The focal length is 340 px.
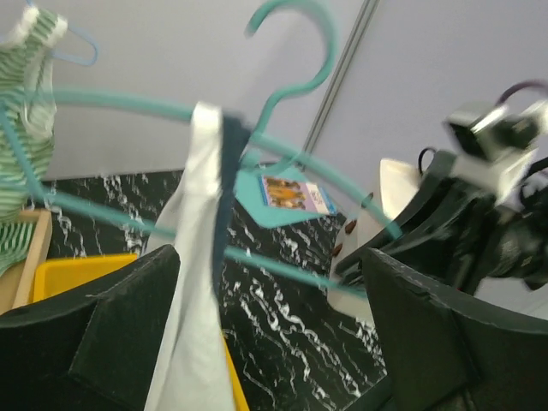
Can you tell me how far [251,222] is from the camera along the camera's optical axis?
855mm

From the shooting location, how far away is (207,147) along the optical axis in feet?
0.671

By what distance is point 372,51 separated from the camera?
38.32 inches

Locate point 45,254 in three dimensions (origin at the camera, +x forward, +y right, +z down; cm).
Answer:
(57.8, -40.1, 8.1)

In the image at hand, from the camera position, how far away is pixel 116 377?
0.296 ft

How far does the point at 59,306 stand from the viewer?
77 millimetres

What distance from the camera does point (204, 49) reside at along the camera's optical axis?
0.764 meters

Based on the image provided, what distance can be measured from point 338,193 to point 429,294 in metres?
1.009

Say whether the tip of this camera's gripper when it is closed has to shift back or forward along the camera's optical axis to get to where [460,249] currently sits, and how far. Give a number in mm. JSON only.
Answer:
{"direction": "forward", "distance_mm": 104}

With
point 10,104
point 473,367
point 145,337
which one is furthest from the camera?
point 10,104

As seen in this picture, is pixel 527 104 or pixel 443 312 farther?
pixel 527 104

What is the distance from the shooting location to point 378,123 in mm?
999

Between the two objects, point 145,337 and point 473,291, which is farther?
point 473,291

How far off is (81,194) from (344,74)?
82.6 cm

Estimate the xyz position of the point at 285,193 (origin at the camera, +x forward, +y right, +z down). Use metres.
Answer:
(1.005, 0.031, -0.044)

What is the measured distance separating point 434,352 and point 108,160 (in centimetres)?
85.7

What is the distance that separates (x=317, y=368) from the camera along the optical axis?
1.935 ft

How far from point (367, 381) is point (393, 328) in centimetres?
57.6

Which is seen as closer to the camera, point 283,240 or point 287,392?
point 287,392

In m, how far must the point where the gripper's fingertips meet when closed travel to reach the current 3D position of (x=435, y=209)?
0.185

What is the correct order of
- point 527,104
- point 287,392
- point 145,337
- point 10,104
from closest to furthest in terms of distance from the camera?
point 145,337
point 10,104
point 287,392
point 527,104

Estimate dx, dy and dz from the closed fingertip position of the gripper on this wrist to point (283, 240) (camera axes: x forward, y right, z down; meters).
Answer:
(0.690, 0.024, 0.060)

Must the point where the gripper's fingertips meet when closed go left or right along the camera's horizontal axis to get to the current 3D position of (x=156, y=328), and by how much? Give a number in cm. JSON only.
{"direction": "left", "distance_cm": 4.1}

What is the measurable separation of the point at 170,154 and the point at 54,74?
0.324m

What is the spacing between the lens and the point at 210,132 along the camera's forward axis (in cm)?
20.3

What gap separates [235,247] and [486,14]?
0.780 m

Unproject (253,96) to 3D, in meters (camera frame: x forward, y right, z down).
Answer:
(0.935, -0.060, -0.315)
